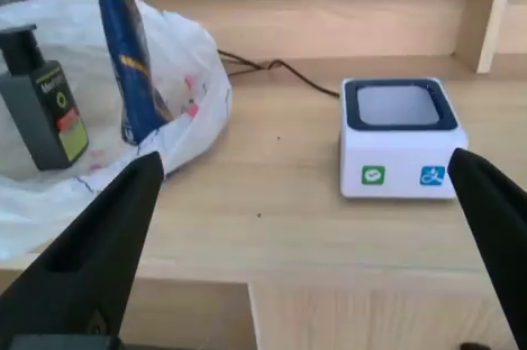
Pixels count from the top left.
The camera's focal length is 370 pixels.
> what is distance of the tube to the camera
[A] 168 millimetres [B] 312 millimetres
B
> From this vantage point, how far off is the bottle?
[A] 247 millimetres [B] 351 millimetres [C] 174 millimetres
B
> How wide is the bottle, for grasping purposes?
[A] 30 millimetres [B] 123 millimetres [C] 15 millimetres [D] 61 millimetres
D
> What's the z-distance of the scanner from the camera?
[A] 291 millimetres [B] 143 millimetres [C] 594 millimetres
A
